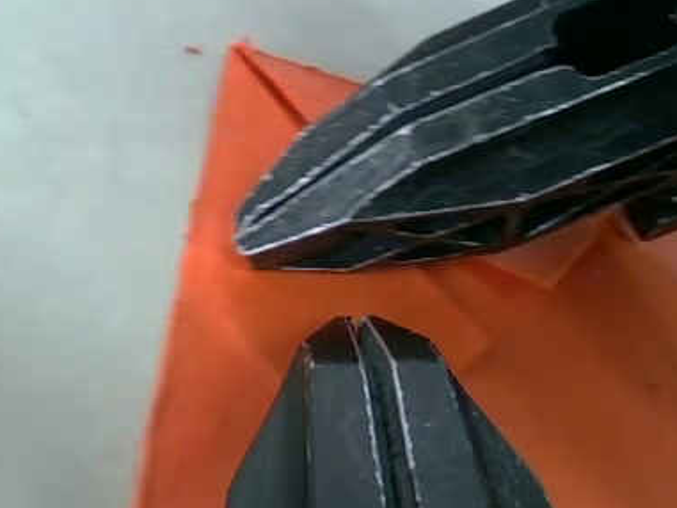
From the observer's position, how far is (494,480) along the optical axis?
0.216 feet

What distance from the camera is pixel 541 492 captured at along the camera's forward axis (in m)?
0.07

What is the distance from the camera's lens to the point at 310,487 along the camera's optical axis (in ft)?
0.20

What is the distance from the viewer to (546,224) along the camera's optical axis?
4.22 inches

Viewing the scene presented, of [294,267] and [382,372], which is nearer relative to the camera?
[382,372]

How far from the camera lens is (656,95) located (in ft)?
0.32

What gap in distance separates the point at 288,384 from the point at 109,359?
3.1cm

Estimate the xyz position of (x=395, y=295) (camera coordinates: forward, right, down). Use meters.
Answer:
(0.115, 0.009, 0.007)

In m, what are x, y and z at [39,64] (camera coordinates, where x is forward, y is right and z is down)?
(0.124, -0.053, -0.034)

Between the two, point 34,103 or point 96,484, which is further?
point 34,103

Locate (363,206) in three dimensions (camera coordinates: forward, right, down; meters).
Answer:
(0.096, 0.003, -0.006)

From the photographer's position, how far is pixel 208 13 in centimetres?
14.6

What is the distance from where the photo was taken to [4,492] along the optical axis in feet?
0.27

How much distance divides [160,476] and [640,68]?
83 millimetres

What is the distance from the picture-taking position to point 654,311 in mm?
134

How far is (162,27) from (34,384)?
79 millimetres

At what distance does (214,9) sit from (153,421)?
92mm

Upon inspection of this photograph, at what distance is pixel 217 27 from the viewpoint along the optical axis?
0.14 metres

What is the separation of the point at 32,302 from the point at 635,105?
8.7cm

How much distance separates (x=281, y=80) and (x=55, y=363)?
73mm
